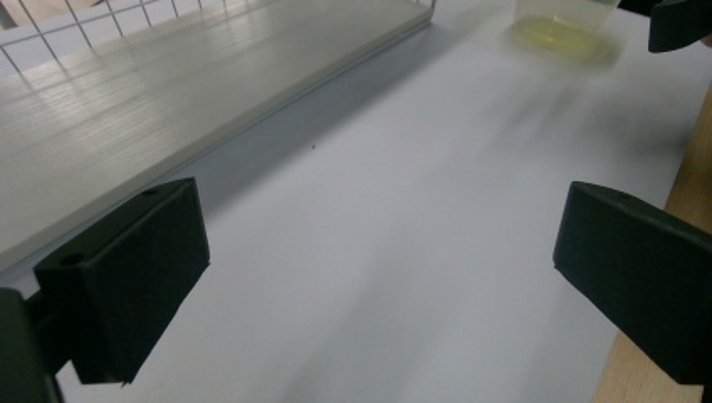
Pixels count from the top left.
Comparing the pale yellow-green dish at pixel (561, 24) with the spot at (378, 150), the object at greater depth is the pale yellow-green dish at pixel (561, 24).
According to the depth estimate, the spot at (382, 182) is 22.7 cm from the camera.
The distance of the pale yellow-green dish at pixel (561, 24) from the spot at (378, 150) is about 24.0 cm.
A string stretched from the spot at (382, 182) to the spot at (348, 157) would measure 3.0 cm.
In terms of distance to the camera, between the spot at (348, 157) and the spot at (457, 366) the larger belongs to the spot at (348, 157).
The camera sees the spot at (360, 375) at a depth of 15.5 cm.
